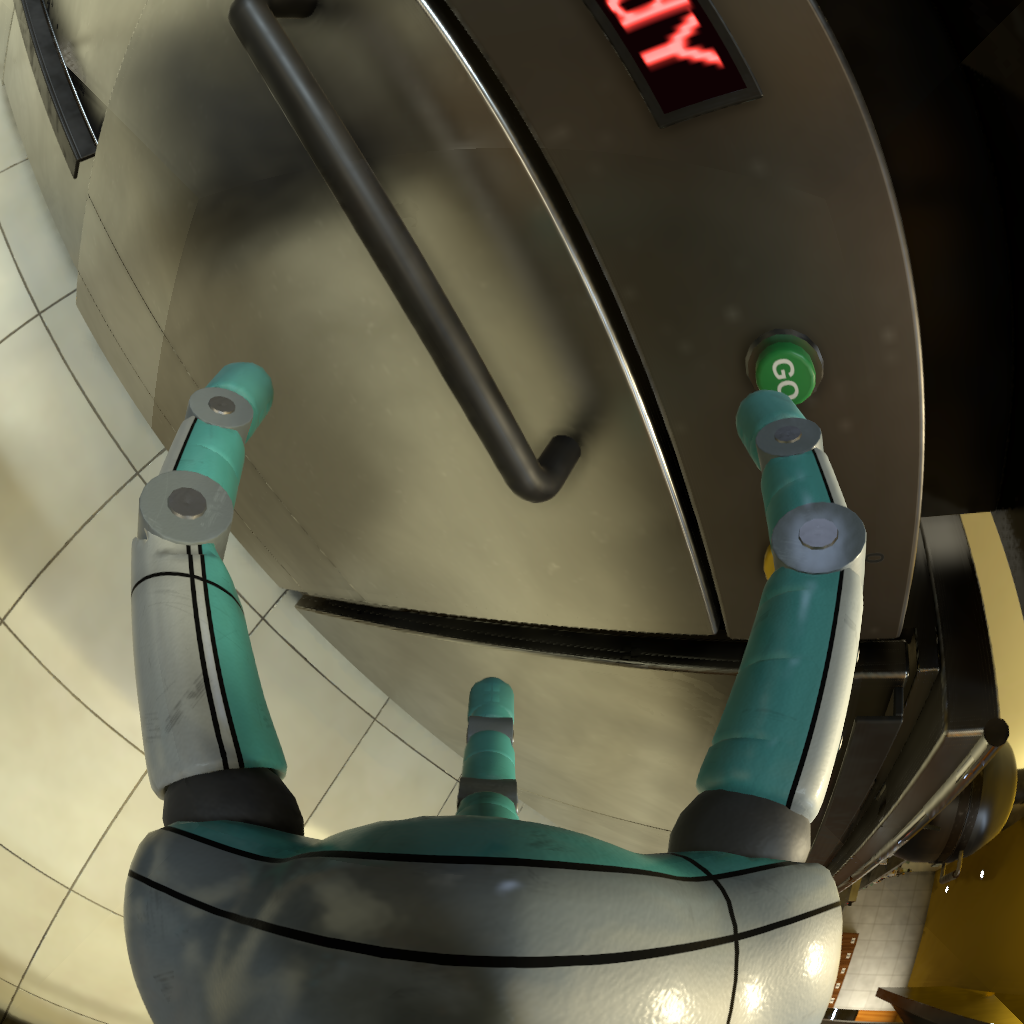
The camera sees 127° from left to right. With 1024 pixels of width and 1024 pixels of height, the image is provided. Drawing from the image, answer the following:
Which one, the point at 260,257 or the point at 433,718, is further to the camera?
the point at 433,718

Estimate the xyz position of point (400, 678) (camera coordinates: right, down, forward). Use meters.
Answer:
(-0.158, 0.236, 0.614)

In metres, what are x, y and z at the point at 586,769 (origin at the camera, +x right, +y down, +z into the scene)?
(0.099, 0.342, 0.545)

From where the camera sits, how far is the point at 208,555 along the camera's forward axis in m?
0.061

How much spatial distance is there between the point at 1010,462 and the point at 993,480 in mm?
24

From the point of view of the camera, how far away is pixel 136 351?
37.8 centimetres

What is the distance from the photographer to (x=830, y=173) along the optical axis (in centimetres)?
8.9

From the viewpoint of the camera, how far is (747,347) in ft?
0.469

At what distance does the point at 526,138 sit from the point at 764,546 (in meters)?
0.202

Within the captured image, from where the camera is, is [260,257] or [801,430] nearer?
[801,430]

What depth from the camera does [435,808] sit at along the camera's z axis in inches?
38.23

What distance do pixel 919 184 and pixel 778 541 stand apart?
0.227m

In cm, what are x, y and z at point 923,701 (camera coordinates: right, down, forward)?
(26.2, 12.1, 19.5)

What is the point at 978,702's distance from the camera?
0.474 ft

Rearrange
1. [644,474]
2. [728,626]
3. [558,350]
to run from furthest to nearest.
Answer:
1. [728,626]
2. [644,474]
3. [558,350]

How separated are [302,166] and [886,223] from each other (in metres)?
0.238

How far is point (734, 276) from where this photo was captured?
0.128 meters

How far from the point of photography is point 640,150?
0.369 feet

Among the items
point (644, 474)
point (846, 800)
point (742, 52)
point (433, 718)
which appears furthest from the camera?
point (433, 718)

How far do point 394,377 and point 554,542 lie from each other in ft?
0.422

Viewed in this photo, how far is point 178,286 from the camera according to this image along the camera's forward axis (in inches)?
10.35

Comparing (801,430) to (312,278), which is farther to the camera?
(312,278)

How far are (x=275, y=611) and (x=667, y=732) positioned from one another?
676mm
